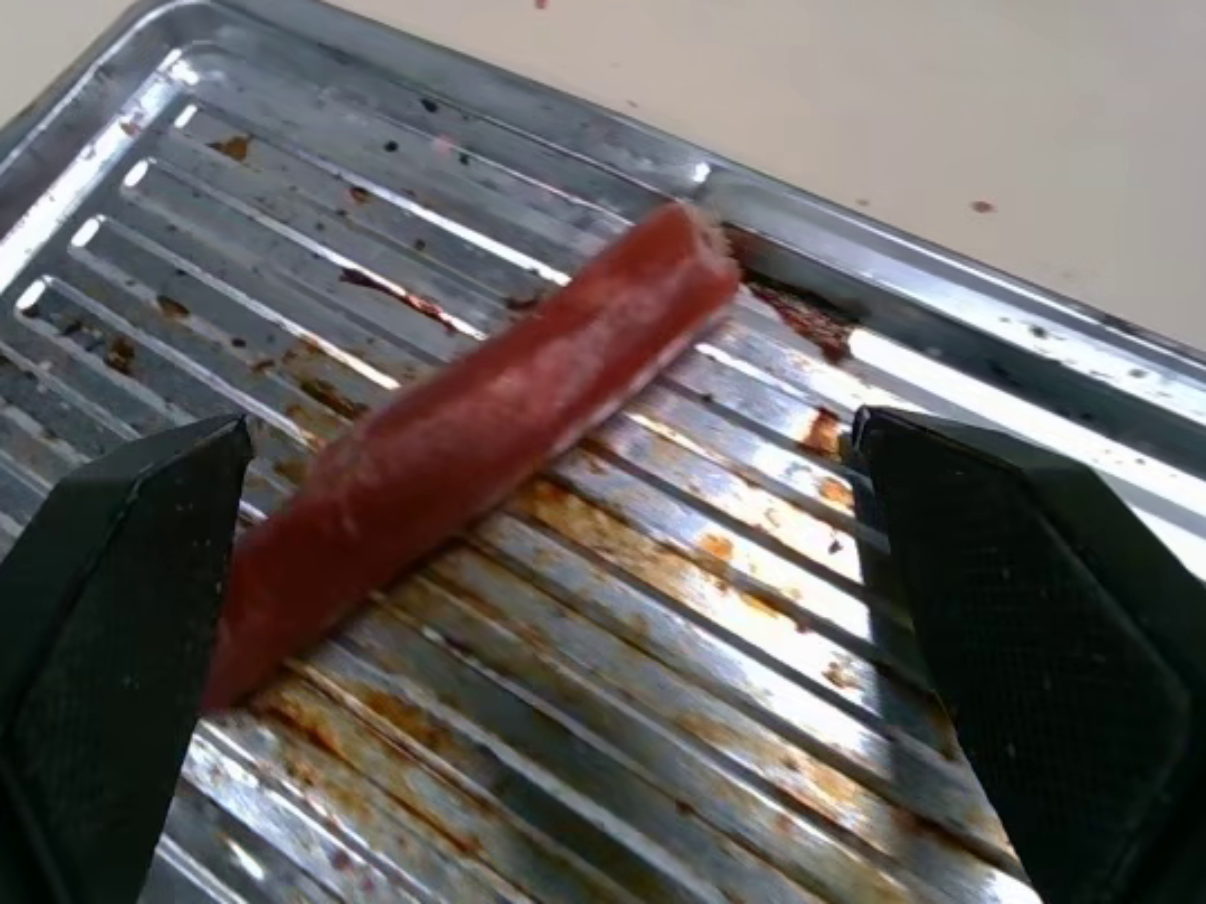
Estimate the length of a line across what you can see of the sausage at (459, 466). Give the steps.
Real span ≈ 1.8 cm
Edge pixels: (403, 393), (492, 508)
Span in pixels = sqrt((492 - 403)^2 + (508 - 393)^2) = 145 px
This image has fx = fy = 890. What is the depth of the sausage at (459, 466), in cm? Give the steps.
Depth = focal length * real span / span in pixels = 890 * 1.8 / 145 = 11.0 cm
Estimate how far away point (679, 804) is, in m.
0.096
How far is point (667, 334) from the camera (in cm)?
10.8
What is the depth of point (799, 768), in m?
0.096
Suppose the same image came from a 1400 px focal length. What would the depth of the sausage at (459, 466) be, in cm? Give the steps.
Depth = focal length * real span / span in pixels = 1400 * 1.8 / 145 = 17.4 cm
